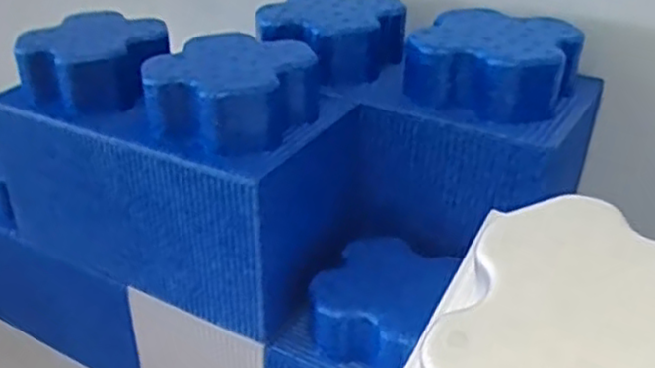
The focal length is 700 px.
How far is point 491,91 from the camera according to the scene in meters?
0.550

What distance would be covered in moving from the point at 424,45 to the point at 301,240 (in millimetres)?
180

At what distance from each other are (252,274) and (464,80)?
0.220 metres

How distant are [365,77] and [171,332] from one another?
1.008 feet

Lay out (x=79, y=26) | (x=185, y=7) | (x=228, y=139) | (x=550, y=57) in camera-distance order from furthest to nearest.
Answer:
(x=185, y=7) → (x=79, y=26) → (x=550, y=57) → (x=228, y=139)

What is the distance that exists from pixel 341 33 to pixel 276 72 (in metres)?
0.120

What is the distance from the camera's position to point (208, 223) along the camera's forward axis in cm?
52.5

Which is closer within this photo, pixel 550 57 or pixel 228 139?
pixel 228 139

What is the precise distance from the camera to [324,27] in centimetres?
61.9

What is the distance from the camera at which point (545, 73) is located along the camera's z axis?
1.798 feet

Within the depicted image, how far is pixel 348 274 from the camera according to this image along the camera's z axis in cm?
55.8

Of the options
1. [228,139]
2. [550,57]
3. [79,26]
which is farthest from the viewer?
[79,26]

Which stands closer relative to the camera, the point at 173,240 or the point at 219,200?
the point at 219,200

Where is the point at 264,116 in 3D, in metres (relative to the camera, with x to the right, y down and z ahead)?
(-0.045, -0.047, 0.498)

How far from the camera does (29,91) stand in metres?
0.608

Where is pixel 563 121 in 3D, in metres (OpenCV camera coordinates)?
(0.178, -0.046, 0.572)

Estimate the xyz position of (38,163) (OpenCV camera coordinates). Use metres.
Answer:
(-0.258, -0.019, 0.604)

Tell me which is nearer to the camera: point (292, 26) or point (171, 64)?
point (171, 64)

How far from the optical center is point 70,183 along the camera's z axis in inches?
23.43

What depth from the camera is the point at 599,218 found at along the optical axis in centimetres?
29.6

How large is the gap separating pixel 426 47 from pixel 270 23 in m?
0.144

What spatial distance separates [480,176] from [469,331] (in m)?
0.302

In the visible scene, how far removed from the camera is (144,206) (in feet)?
1.818
